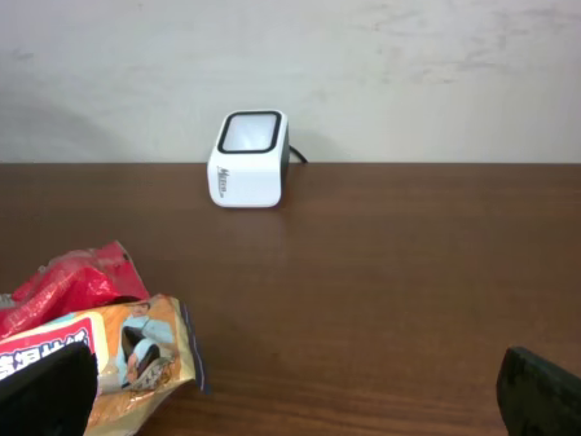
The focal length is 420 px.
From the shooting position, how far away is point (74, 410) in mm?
87

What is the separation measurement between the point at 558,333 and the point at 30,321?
15.49 inches

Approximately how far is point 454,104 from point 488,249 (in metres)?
0.237

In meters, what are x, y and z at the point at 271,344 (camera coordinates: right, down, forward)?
(-0.015, 0.099, 0.329)

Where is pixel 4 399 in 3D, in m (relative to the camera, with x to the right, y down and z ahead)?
(-0.046, 0.029, 0.068)

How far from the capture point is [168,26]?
57.7cm

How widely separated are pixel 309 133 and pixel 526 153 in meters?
0.305

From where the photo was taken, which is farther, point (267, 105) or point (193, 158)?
point (193, 158)

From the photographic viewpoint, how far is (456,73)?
54.2 cm

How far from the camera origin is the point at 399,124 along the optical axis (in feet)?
1.936

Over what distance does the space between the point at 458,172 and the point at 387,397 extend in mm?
383

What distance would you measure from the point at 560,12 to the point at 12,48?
0.760m

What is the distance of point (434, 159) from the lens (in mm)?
606

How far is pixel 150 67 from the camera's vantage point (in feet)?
2.007

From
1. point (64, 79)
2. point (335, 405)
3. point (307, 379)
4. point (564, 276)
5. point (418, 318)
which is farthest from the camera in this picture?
point (64, 79)

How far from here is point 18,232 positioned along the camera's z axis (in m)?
0.521

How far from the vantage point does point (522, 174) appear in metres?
0.554

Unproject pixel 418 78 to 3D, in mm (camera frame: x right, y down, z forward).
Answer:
(171, -186, 553)

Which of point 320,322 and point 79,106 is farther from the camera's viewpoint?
point 79,106

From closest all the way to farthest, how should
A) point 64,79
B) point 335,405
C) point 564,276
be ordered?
point 335,405 → point 564,276 → point 64,79

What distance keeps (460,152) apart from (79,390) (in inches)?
23.43

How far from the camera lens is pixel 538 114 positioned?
1.799 ft

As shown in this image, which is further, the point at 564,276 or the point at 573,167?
the point at 573,167
